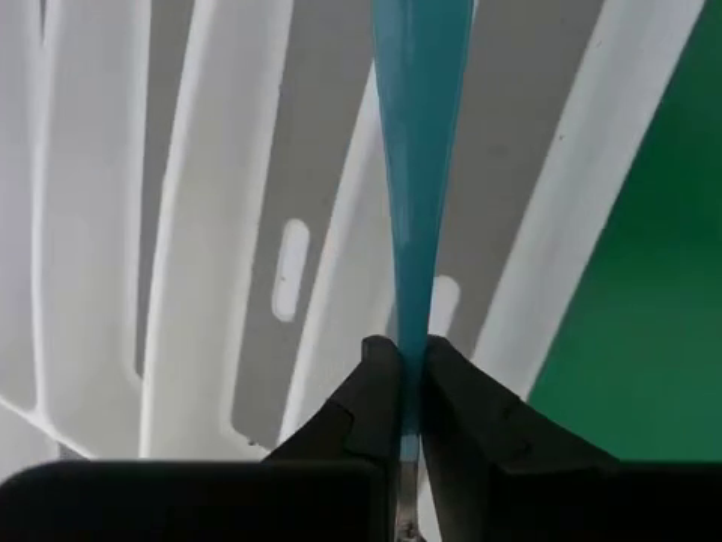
Please tell me the depth of the point at 211,214 as seen from the camera. (Unit: metres) Roughly is fine. Reply in plain English.
Answer: From the lens, the point at 211,214 is about 0.19 m away.
Please tell me the depth of the point at 104,357 as seen from the camera. (Unit: metres) Roughly is fine. Reply in plain English.
Answer: From the lens, the point at 104,357 is about 0.24 m away.
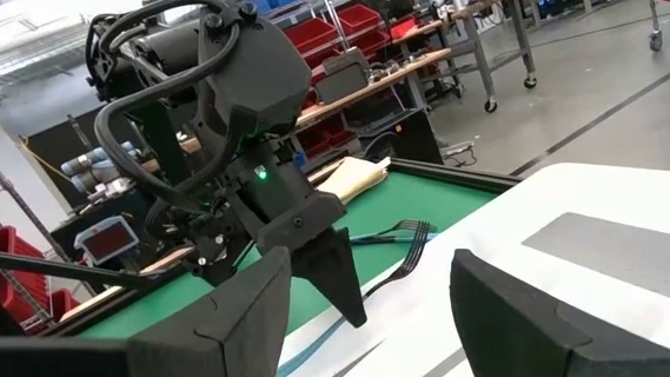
Please tell me the depth of the point at 257,92 as seen from the camera. (Unit: metres) Roughly is fine. Reply in plain English.
Answer: From the lens, the point at 257,92 is about 0.23 m away.
Please tell me the depth of the point at 362,293 as seen from the camera. (Unit: metres) Roughly is fine. Reply in plain English.
Answer: From the lens, the point at 362,293 is about 0.33 m away.
